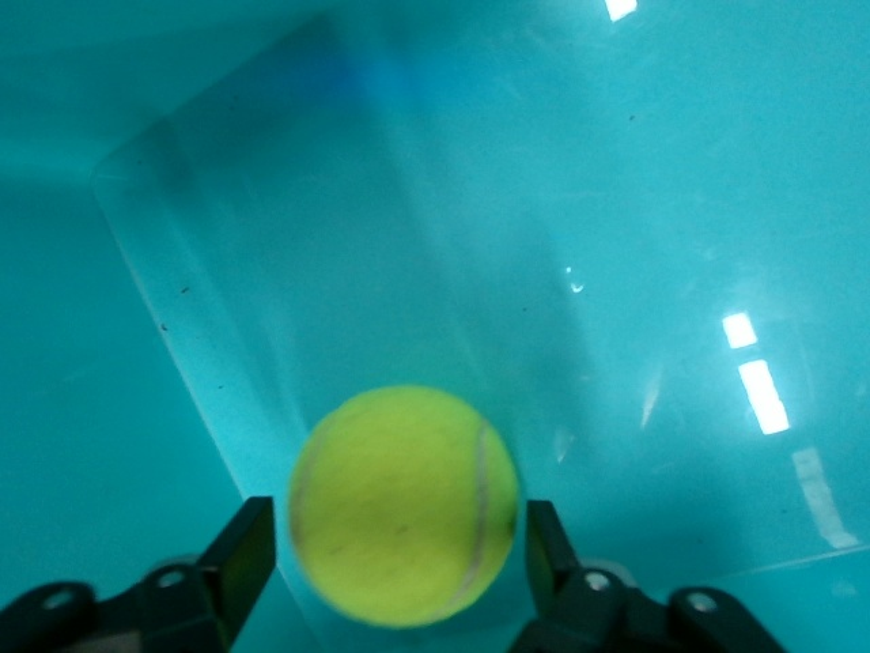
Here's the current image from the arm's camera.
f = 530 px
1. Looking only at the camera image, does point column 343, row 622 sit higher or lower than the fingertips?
lower
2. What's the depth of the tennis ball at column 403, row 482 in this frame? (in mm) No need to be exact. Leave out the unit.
141
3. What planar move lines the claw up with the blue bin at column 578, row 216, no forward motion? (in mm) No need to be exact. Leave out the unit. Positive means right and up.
+53, +93
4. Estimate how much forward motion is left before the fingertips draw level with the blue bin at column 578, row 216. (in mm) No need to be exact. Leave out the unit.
5
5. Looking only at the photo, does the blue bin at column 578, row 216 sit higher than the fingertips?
yes
